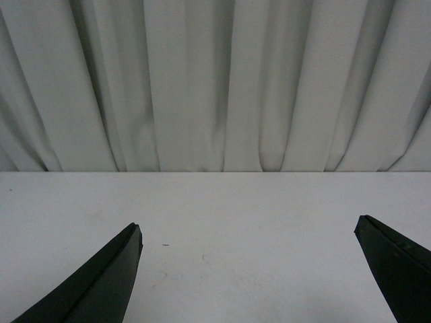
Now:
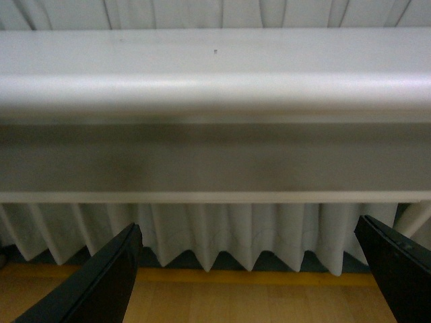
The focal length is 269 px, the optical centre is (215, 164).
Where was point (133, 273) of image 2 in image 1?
on the gripper
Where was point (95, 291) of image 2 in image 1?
on the gripper
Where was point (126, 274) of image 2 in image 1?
on the gripper
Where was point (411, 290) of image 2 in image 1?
on the gripper
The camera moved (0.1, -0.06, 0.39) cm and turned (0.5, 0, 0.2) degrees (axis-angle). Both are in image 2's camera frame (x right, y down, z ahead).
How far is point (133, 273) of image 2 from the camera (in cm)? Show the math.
Same point in image 1: it moves with the camera, so can't triangulate
Depth: about 9.2 cm
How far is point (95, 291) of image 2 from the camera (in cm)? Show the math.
Same point in image 1: it moves with the camera, so can't triangulate
Depth: about 7.0 cm
